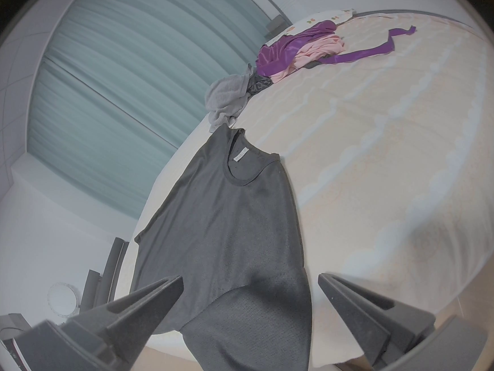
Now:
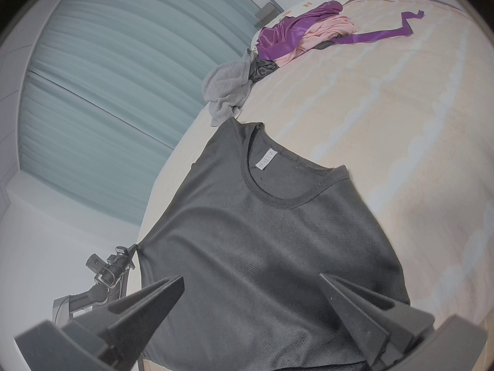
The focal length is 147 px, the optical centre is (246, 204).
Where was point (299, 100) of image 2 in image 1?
[276, 116]
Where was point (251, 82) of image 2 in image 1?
[249, 95]
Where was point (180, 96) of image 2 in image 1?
[187, 98]
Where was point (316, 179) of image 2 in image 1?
[268, 176]
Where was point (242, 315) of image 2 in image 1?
[205, 273]
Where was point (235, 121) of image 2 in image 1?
[226, 127]
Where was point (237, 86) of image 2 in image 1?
[235, 98]
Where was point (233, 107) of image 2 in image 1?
[229, 117]
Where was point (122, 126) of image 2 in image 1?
[130, 120]
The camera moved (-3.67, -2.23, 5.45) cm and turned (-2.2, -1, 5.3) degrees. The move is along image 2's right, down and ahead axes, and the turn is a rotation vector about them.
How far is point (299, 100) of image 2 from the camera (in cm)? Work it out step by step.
Match in image 1: (276, 116)
Lens distortion: too large to triangulate
Estimated depth: about 19.4 cm
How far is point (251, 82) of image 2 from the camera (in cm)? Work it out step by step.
Match in image 1: (249, 95)
Lens distortion: too large to triangulate
Estimated depth: about 38.3 cm
